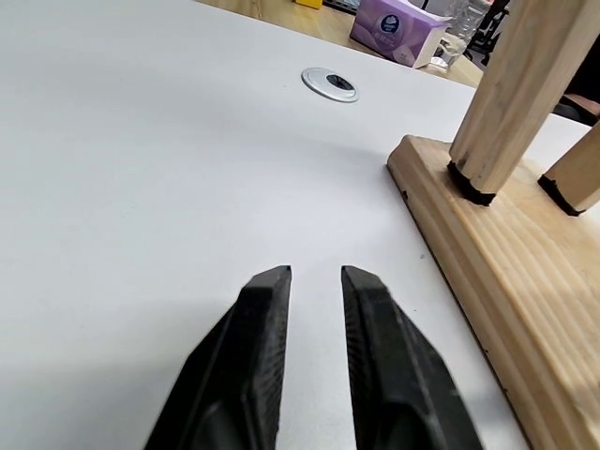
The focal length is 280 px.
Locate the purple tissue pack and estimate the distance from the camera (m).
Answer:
(398, 26), 0.414 m

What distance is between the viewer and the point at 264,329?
6.4cm

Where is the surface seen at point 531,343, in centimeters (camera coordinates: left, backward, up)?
(-9.6, -12.3, -4.2)

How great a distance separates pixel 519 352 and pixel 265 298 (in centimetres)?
12.3

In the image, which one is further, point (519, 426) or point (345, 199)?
point (345, 199)

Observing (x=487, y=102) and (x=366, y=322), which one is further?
(x=487, y=102)

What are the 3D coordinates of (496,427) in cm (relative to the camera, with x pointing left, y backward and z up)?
(-7.9, -11.9, -7.7)

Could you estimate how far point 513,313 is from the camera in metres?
0.13

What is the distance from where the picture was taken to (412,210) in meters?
0.19

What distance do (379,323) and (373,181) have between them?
0.490 feet

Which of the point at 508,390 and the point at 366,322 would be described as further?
the point at 508,390

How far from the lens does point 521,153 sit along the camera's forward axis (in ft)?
0.52

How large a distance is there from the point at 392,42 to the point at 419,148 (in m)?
0.34

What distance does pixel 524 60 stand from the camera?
0.14m

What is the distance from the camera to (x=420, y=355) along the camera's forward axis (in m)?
0.06

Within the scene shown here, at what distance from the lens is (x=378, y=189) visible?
19.2cm

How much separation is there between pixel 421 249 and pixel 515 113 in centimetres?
8.4

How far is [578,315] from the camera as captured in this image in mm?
140
